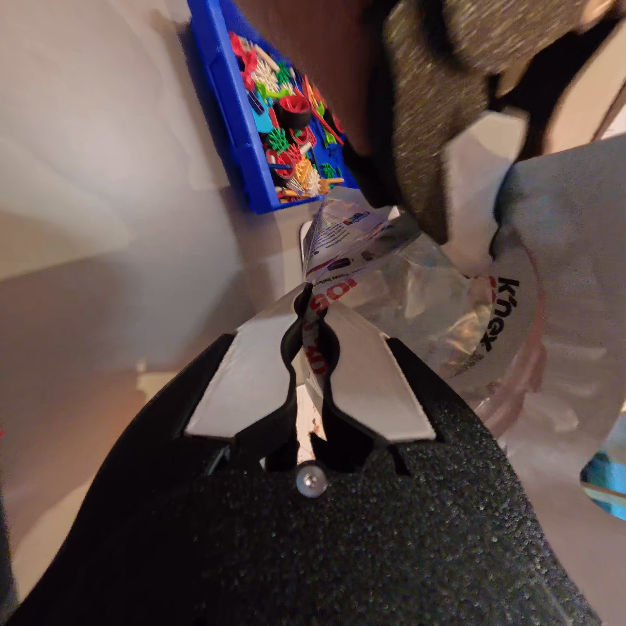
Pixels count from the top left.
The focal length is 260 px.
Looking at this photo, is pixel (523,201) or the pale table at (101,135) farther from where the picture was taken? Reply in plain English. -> The more distant is the pale table at (101,135).
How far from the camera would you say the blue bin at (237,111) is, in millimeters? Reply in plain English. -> Estimated at 252 mm.
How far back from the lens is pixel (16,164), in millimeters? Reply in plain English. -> About 171 mm from the camera.
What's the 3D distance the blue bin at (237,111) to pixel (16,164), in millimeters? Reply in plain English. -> It comes to 174 mm.
